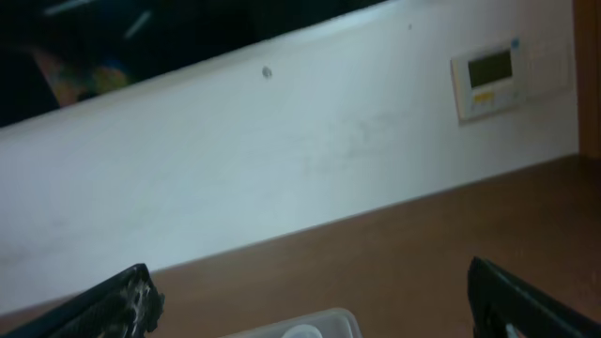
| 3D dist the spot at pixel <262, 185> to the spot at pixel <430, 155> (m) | 0.354 |
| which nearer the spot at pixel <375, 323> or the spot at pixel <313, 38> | spot at pixel <375, 323> |
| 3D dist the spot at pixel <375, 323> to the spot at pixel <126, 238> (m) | 0.559 |
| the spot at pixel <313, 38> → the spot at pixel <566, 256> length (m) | 0.508 |
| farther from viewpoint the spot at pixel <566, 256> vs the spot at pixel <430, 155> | spot at pixel <430, 155> |
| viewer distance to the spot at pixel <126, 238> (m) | 0.668 |
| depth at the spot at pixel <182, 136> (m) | 0.616 |
